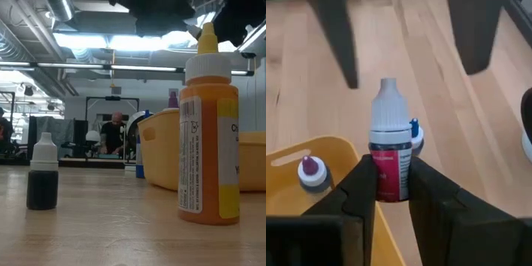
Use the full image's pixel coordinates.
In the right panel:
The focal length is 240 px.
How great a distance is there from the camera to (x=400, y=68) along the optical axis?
0.449m

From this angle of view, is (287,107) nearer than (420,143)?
No

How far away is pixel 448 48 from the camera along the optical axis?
19.28 inches

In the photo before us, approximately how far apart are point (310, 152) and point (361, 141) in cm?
9.4

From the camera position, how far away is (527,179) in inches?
14.48

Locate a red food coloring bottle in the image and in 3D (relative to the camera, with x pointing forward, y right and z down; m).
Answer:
[388, 140], at (0.096, -0.005, 0.003)

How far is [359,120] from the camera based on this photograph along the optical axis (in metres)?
0.384

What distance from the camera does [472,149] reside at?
382 mm

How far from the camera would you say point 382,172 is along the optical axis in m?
0.097

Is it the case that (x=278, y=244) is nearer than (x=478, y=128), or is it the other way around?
(x=278, y=244)

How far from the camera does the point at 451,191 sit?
77 millimetres

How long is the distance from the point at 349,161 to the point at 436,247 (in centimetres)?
23.7

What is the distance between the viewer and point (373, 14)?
52.3cm

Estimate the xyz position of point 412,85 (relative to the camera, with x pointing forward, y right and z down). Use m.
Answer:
(0.432, 0.021, -0.083)

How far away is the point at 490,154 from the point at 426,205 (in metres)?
0.325

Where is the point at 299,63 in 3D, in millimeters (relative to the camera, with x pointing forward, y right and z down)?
(430, -184, -129)

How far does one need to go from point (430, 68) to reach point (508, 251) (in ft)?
1.430
